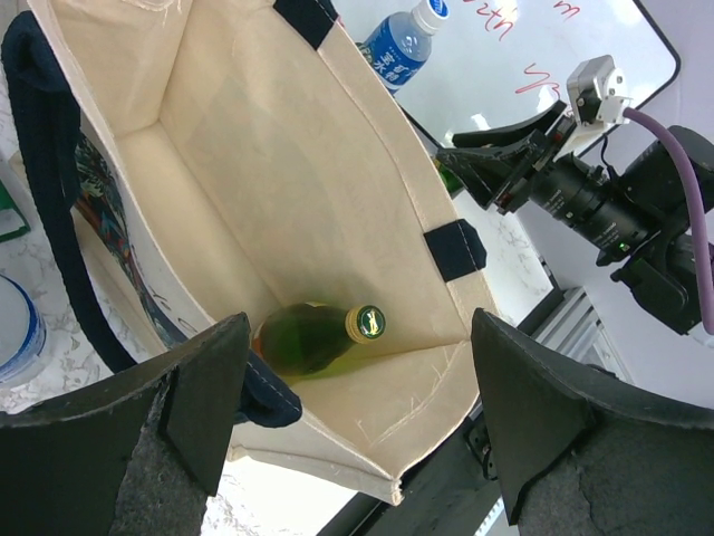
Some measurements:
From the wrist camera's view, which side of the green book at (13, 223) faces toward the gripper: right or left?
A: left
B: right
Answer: B
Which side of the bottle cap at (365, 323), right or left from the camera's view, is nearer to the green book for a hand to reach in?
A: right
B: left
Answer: B
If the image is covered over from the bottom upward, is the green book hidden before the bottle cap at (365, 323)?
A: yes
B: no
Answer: B
